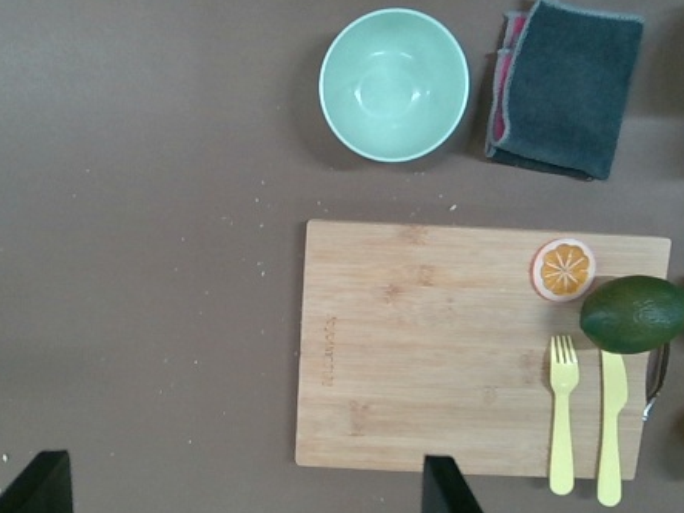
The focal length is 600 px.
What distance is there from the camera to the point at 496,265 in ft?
1.804

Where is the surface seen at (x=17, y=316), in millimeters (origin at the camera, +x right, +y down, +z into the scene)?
(-310, 58, 544)

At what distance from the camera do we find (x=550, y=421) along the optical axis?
0.581 metres

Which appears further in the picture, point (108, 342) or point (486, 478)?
point (486, 478)

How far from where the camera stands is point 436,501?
5.26 inches

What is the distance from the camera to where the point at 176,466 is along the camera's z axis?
58.0cm

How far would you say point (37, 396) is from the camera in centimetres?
55.9

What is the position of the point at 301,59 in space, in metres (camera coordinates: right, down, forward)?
(-0.036, -0.173, 0.521)

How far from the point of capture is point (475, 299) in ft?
1.819

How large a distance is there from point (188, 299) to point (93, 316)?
9.4cm

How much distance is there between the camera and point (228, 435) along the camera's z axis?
0.577 m

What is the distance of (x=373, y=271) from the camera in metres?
0.545

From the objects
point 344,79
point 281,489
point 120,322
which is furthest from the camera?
point 281,489

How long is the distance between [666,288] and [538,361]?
126mm

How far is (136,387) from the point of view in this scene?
0.563 m

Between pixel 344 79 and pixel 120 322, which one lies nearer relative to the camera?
pixel 344 79

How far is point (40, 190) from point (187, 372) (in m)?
0.218

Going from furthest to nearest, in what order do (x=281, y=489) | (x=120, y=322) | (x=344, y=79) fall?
(x=281, y=489)
(x=120, y=322)
(x=344, y=79)

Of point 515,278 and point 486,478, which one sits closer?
point 515,278

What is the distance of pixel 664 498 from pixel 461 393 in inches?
9.41

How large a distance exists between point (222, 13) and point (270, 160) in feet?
0.441

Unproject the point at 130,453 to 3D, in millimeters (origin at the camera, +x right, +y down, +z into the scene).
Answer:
(-210, 196, 575)

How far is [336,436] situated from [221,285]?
0.596 ft
